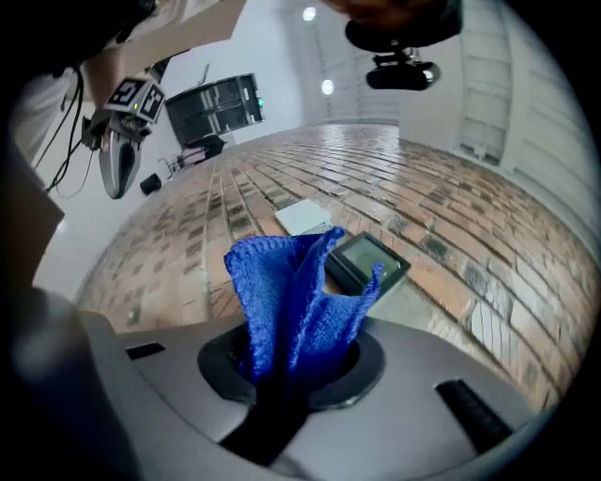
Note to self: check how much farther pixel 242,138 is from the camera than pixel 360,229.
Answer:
321.3 cm, approximately.
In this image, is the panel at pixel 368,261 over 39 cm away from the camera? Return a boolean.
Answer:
False
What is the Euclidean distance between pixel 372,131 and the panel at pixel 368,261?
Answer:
Around 167.1 cm.
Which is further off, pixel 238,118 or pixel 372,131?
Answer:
My answer is pixel 238,118.
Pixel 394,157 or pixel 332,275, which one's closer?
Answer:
Pixel 332,275 sits closer.
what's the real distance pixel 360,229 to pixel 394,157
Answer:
It's about 50.3 cm.
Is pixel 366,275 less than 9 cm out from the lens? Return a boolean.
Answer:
False
